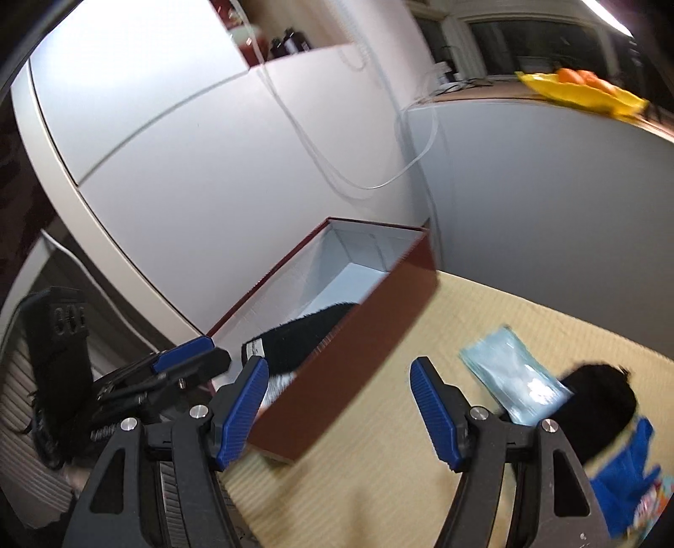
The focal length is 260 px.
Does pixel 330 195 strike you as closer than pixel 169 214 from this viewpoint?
No

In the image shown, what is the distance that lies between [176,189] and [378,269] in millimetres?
339

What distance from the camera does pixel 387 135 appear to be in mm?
508

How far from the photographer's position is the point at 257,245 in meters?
0.396

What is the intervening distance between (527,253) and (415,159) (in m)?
0.380

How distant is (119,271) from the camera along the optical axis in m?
0.252

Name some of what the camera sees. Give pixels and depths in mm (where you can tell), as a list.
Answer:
- blue cloth (624, 472)
- pale plastic packet (510, 375): 215 mm

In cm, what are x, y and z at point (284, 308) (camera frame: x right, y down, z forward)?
(-8.8, 2.5, 41.7)

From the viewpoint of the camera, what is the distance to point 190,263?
0.329m

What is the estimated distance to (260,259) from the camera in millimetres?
407

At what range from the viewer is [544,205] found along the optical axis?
1.368 feet

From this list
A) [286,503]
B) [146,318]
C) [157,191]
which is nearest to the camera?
[286,503]

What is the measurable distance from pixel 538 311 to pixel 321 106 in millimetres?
477

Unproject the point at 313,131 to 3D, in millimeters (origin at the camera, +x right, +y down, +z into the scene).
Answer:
(-45, -283, 392)

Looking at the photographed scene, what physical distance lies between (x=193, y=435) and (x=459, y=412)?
85 mm

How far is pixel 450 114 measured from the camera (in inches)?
16.91

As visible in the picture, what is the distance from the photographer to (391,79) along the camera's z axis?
452 mm
